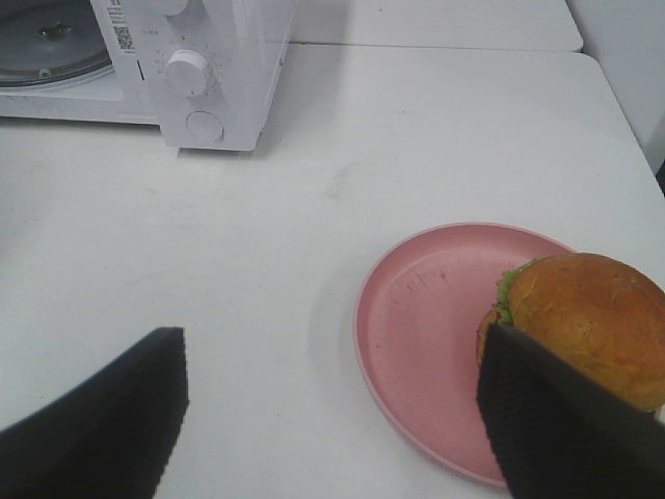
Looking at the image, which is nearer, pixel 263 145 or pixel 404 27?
pixel 263 145

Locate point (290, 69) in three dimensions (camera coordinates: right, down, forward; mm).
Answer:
(-54, -205, 664)

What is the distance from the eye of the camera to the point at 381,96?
624 millimetres

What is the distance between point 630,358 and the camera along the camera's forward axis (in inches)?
11.21

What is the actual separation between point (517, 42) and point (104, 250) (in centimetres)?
57.9

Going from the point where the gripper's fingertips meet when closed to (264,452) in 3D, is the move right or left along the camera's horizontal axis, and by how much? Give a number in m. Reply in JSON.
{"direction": "left", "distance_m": 0.045}

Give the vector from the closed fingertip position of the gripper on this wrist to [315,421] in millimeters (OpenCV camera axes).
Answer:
(-12, 101, 238)

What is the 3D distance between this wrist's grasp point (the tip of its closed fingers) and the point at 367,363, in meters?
0.262

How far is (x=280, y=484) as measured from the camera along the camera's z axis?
33.2 centimetres

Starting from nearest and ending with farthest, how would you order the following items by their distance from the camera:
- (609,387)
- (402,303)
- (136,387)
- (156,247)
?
(136,387) < (609,387) < (402,303) < (156,247)

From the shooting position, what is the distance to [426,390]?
37.1 centimetres

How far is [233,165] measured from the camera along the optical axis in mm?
541

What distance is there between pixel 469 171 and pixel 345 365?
10.01 inches

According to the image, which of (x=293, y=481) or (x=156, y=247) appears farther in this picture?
(x=156, y=247)

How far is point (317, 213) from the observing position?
19.43 inches

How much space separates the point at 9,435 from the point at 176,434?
0.150ft

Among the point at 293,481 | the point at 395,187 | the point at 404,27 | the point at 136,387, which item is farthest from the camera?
the point at 404,27

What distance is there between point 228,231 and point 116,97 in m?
0.175

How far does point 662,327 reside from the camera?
11.39 inches

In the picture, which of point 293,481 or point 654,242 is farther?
point 654,242

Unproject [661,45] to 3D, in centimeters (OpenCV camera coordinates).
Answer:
(33.5, -18.8, 53.4)

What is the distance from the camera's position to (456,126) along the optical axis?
584 mm

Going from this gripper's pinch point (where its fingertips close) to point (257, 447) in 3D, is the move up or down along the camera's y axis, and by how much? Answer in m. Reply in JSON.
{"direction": "down", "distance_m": 0.114}

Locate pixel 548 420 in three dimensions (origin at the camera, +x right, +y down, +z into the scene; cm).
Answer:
(3.7, 3.3, 9.0)

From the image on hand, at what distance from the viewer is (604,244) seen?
0.466 metres

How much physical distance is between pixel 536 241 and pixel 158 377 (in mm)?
392

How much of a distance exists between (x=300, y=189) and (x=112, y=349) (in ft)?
0.729
